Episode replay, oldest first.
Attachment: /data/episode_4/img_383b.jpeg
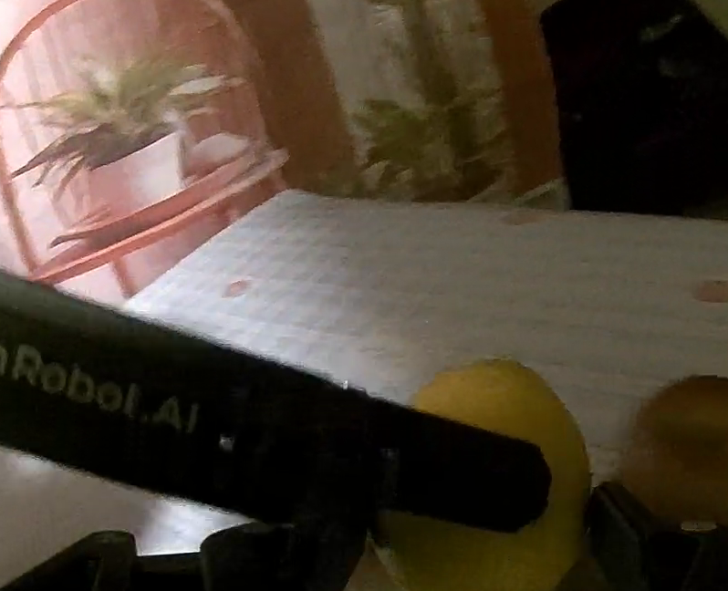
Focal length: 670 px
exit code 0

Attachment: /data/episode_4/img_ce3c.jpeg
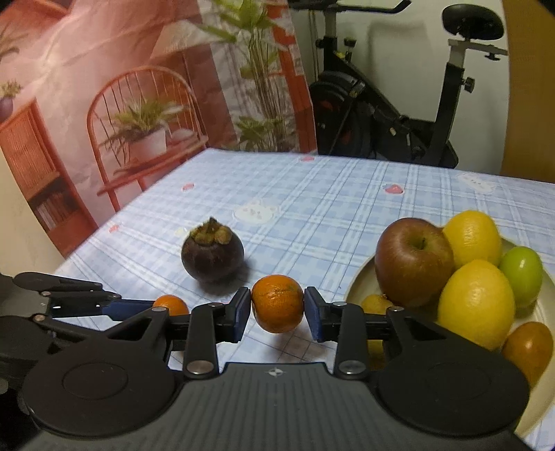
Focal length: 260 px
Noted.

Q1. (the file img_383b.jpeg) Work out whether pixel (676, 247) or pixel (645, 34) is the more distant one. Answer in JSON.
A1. {"estimate": "pixel (645, 34)"}

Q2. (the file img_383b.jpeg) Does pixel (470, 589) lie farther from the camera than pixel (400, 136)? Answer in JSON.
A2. {"estimate": false}

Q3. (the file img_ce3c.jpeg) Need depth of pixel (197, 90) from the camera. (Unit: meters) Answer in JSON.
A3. {"estimate_m": 0.830}

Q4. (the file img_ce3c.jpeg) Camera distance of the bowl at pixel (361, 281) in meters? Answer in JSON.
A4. {"estimate_m": 0.190}

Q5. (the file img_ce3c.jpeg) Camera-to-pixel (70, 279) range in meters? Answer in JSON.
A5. {"estimate_m": 0.159}

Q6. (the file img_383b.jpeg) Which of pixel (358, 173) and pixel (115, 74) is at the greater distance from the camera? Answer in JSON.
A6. {"estimate": "pixel (358, 173)"}

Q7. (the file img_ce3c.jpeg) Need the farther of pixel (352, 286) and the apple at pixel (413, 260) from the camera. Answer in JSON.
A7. {"estimate": "pixel (352, 286)"}

